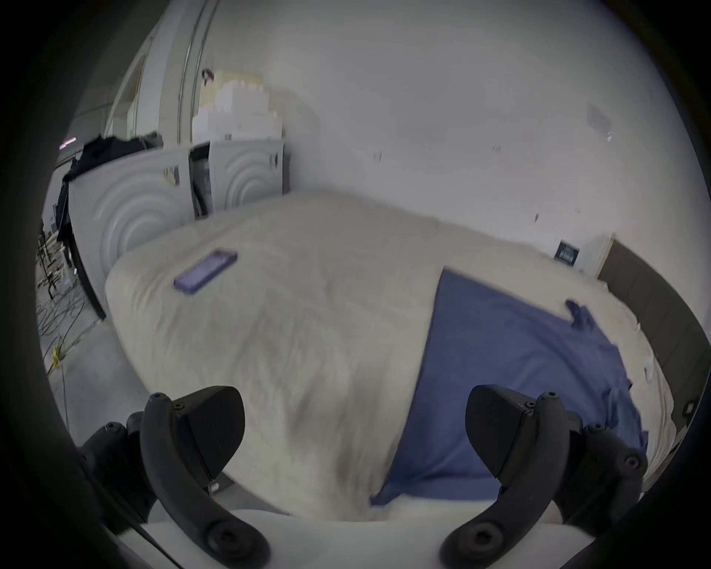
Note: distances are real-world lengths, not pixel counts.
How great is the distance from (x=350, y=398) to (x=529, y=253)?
3.722ft

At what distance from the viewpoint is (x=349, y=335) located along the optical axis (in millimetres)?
329

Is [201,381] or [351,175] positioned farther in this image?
[351,175]

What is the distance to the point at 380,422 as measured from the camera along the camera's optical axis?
22.1 cm

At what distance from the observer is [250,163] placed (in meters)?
0.913

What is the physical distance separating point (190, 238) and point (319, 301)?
527mm

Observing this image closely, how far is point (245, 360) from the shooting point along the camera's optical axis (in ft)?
0.862

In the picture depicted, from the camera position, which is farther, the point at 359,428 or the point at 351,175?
the point at 351,175

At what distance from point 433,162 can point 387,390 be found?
1.126m

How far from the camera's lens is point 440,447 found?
190mm

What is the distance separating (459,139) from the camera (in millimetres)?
836

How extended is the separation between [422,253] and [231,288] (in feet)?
1.688

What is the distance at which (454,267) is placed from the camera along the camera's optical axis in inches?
21.97

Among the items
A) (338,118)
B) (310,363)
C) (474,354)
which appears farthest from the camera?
(338,118)

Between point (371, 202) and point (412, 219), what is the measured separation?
28.2 centimetres

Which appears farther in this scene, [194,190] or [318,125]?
[318,125]

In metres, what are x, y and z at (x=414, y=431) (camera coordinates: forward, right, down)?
(0.210, 0.071, 0.178)

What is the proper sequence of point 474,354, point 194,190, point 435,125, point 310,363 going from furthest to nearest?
point 435,125
point 194,190
point 474,354
point 310,363

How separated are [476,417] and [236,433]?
10.7cm

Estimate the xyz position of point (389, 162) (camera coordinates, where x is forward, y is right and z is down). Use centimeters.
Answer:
(104.9, 18.7, -69.2)

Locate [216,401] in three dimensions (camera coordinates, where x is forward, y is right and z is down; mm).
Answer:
(61, -54, 45)

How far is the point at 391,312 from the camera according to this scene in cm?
38.2

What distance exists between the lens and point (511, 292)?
48.7 cm
